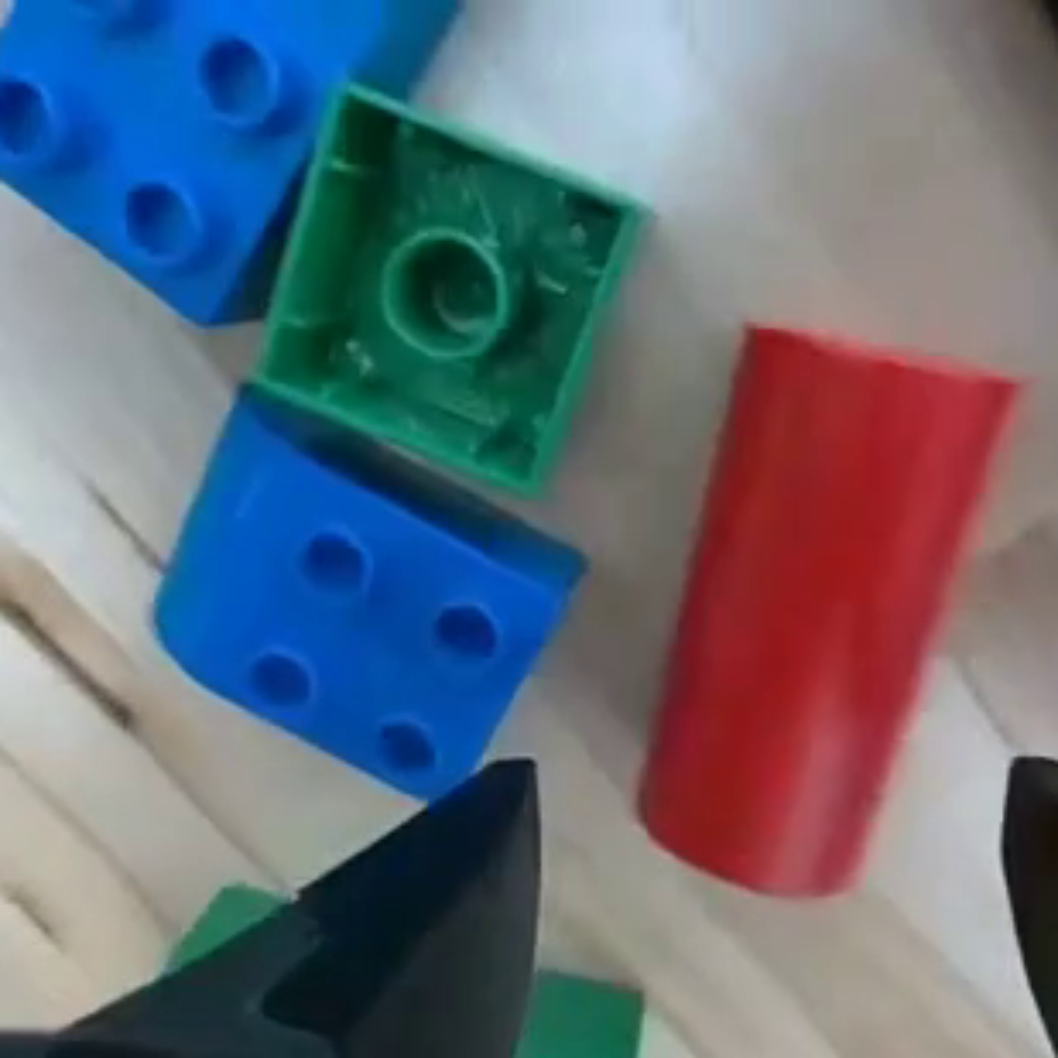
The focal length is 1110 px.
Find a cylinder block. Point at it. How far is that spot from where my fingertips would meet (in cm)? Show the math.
Where the fingertips would meet: pixel (770, 808), depth ≈ 10.9 cm
Cylinder block: pixel (820, 600), depth ≈ 11.3 cm
Forward = object depth − fingertip depth = 11.3 − 10.9 = 0.4 cm
Right of the fingertips ≈ 0.5 cm
Down from the fingertips ≈ -2.0 cm
Distance = √(forward² + right² + down²) = √(0.4² + 0.5² + (-2.0)²) = 2.1 cm
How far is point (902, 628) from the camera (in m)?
0.11
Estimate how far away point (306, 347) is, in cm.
11.3
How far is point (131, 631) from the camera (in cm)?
14.8
